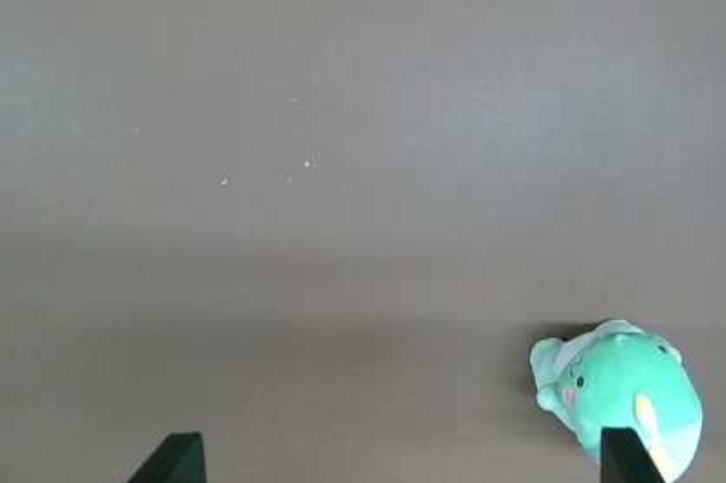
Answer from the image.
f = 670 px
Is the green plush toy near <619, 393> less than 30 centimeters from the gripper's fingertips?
no
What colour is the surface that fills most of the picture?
The surface is a brownish grey.
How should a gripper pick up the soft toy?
Close the gripper gently around its plump body, since it is soft and will squash under pressure.
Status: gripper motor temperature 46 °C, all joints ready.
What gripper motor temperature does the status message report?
The reported gripper motor temperature is 46 °C.
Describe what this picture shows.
A mint-green plush toy with pink cheeks lies near the lower right of a plain grey-brown surface dotted with a few tiny specks, with two dark gripper fingertips at the bottom edge.
